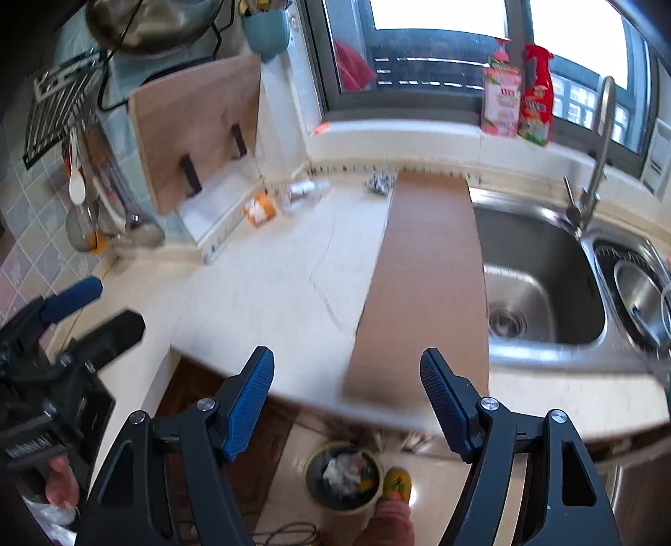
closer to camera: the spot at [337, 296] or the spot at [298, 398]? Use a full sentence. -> The spot at [337, 296] and the spot at [298, 398] differ in depth, and the closer of them is the spot at [298, 398].
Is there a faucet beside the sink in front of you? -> Yes, there is.
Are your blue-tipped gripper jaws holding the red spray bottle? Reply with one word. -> No
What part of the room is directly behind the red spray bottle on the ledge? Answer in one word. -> Window
